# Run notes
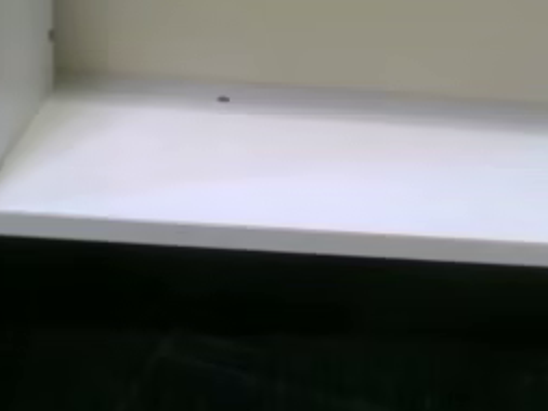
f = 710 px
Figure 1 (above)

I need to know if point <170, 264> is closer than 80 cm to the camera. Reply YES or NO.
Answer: YES
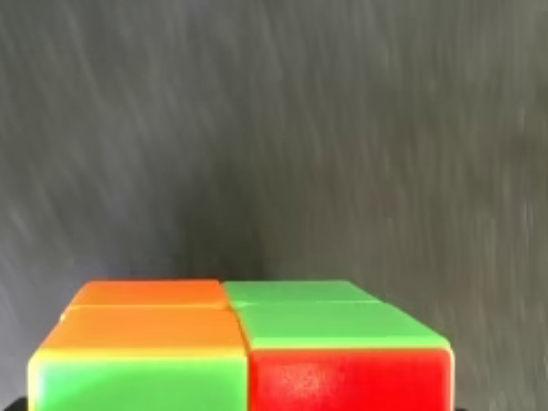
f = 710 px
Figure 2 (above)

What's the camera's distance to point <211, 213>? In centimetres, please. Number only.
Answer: 18.0
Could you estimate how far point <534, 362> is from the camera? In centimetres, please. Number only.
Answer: 18.6
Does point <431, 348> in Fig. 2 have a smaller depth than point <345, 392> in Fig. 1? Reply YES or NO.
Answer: YES
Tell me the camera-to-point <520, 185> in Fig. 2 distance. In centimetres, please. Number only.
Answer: 18.9
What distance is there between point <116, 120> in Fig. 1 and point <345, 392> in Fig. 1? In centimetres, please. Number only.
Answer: 19.6
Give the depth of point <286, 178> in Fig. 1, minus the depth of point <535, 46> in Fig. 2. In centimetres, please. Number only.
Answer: 16.5
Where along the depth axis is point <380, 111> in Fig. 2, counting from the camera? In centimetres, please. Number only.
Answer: 18.7
